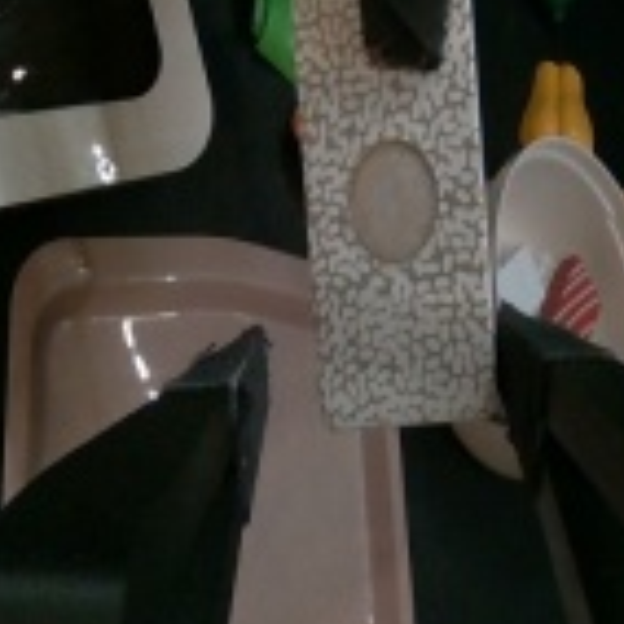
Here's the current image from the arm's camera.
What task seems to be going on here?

The gripper seems to be picking up or moving the flat patterned object among the containers.

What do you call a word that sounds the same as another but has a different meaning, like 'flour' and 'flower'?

A homophone

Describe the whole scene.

Two dark gripper fingers reach in over a dark surface, with a flat, pale patterned object between them. A shiny pink tray lies below, and part of a pale-rimmed container shows at the upper left. On the right is a pale bowl with something red and white striped in it, and a yellow object sits behind it.

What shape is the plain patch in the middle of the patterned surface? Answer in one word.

Oval

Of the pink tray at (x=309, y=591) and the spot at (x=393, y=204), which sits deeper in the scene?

I think the pink tray.

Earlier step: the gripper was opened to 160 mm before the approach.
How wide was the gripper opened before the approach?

It was opened to 160 mm.

